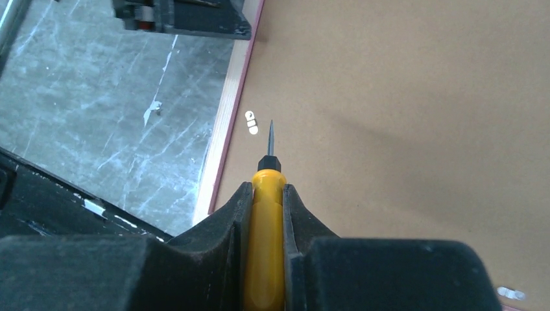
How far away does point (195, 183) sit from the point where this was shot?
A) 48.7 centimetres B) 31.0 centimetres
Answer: B
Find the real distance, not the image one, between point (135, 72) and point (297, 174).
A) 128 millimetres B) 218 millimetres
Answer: B
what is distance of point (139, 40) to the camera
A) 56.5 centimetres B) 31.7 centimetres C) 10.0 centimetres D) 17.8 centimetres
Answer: B
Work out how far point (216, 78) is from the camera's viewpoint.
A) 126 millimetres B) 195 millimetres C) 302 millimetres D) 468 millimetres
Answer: C
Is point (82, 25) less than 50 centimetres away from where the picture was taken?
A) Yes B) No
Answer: A
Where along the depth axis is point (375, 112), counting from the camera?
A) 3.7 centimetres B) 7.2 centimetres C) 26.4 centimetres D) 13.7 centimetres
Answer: C
